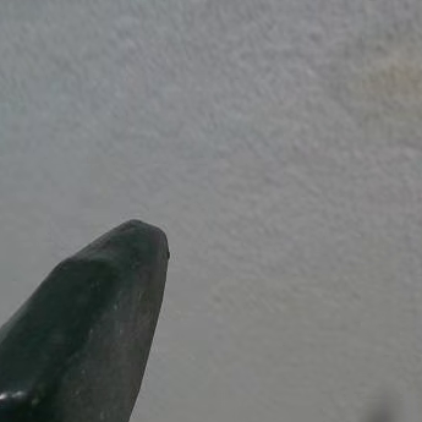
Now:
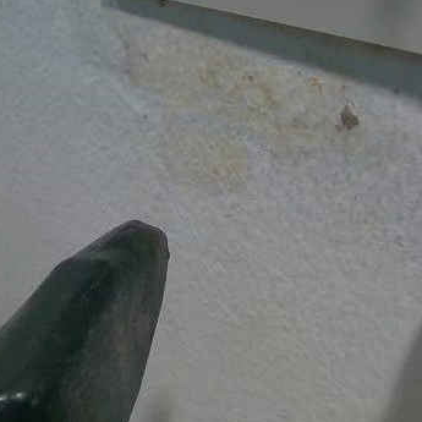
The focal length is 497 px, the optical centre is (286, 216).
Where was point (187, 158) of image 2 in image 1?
out of view
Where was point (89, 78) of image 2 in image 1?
out of view
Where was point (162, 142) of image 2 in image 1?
out of view
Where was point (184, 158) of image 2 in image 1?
out of view
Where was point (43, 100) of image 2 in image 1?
out of view
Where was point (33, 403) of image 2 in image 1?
on the gripper
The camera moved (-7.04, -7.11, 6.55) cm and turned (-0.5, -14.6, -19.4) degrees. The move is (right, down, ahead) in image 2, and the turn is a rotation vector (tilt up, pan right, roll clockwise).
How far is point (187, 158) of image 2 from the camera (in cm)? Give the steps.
Same point in image 1: out of view, so can't triangulate
Depth by eye ≈ 15.3 cm
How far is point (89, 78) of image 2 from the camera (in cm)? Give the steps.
Same point in image 1: out of view, so can't triangulate
Depth by eye ≈ 16.9 cm
